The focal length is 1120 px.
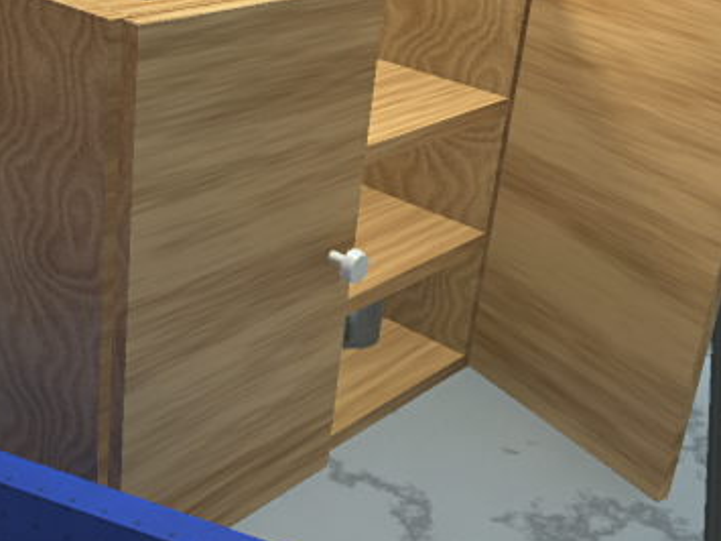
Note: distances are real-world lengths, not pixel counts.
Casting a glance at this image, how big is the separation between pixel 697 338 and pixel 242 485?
390 millimetres

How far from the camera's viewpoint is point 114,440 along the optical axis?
0.773m

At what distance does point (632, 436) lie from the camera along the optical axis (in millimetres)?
1038

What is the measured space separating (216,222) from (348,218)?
0.158 metres

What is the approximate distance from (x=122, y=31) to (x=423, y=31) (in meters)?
0.504

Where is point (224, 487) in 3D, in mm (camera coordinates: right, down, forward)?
(-108, 170, 890)

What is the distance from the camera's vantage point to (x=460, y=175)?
1.126 m

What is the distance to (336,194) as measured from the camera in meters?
0.868

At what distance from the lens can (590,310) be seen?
1049 millimetres

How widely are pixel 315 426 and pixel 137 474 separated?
0.697 feet

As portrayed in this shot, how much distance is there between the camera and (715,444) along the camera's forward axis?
2.593 meters

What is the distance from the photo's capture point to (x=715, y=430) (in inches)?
104.15

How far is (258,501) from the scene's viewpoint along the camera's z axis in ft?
3.081

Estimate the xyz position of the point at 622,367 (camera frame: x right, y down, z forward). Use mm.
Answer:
(228, 84, 1032)

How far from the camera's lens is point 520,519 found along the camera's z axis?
98.6 centimetres

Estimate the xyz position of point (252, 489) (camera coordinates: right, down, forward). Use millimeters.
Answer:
(-89, 178, 925)
